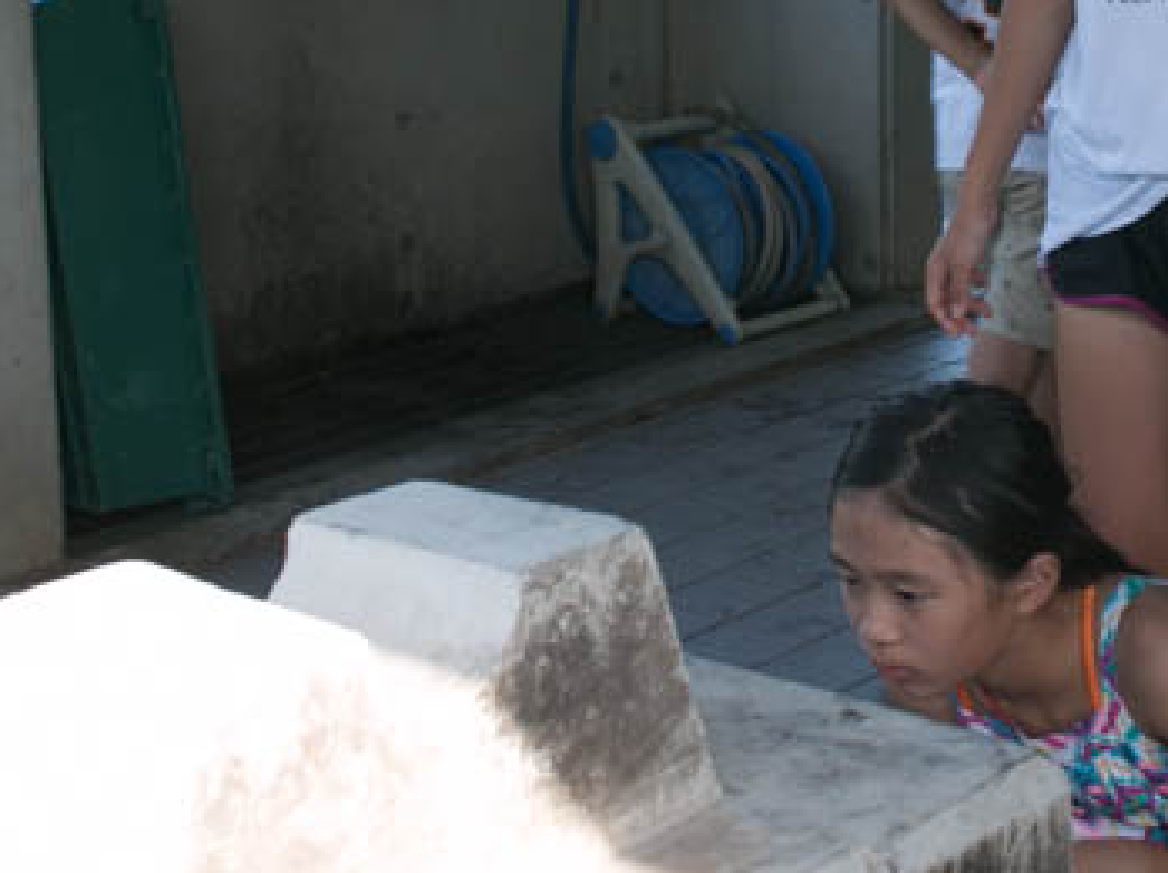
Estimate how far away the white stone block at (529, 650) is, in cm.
164.9
